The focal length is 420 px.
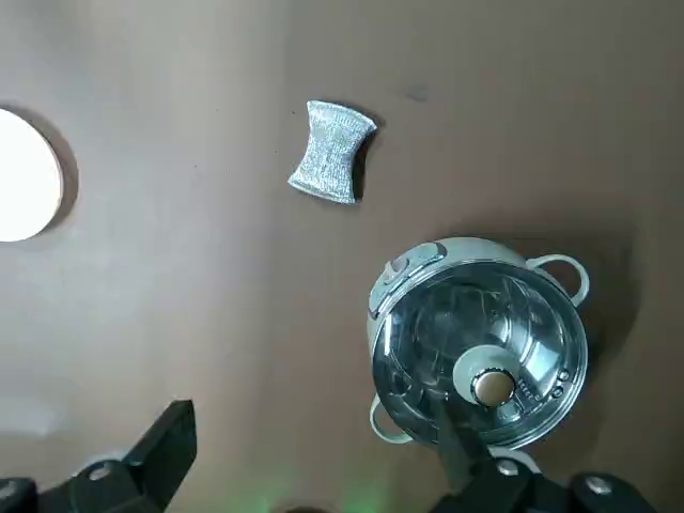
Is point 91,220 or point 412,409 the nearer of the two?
point 412,409

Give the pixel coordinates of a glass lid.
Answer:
(481,354)

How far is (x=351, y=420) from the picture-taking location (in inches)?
25.20

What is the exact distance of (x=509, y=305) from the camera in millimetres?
543

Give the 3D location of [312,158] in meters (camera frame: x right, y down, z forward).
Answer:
(-0.041, -0.133, 0.551)

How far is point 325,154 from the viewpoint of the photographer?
1.787 ft

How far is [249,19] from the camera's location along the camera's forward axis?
0.522 meters

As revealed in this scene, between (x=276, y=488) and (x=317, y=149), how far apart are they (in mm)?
545

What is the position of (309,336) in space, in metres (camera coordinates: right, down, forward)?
(-0.050, 0.115, 0.612)

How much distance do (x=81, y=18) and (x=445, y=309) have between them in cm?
61.3

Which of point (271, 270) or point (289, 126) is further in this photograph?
point (271, 270)

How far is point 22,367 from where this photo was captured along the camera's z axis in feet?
2.132

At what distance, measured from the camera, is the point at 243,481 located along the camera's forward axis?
26.65 inches

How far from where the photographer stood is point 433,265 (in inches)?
18.05

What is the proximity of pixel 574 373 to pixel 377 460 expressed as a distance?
13.37 inches

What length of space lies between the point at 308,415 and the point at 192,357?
0.199 meters

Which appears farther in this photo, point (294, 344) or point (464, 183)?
point (294, 344)

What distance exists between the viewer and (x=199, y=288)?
0.605 meters
